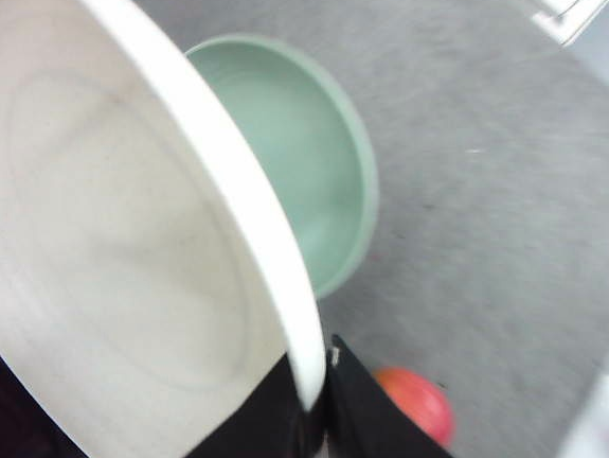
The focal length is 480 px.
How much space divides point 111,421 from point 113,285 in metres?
0.063

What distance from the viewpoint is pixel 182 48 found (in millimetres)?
519

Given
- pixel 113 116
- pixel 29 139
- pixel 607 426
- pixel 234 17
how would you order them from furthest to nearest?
pixel 234 17, pixel 607 426, pixel 29 139, pixel 113 116

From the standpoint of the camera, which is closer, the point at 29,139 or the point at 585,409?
the point at 29,139

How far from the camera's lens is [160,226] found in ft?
0.453

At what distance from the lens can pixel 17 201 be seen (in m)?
0.171

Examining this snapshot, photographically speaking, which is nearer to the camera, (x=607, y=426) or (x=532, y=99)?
(x=607, y=426)

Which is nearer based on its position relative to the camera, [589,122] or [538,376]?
[538,376]

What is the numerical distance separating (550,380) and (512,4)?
0.528 metres

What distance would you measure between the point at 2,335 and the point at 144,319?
0.297 ft

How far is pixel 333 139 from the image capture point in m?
0.323

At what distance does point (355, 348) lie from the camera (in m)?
0.437

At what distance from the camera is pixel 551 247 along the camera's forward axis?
1.759 feet

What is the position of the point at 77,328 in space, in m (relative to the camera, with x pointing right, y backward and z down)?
(-0.090, -0.193, 0.039)

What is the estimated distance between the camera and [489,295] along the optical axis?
19.36 inches

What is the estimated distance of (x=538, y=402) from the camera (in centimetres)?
45.6

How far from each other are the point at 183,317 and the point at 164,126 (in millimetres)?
63

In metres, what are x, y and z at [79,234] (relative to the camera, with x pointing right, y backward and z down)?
(-0.074, -0.162, 0.002)

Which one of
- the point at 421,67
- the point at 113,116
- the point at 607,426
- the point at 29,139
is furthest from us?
the point at 421,67

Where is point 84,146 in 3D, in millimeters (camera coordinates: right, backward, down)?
(-62, -138, -23)

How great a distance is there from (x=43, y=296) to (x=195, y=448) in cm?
14.7

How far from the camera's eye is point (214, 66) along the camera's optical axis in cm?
34.9

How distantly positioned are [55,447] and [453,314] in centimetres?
35.5
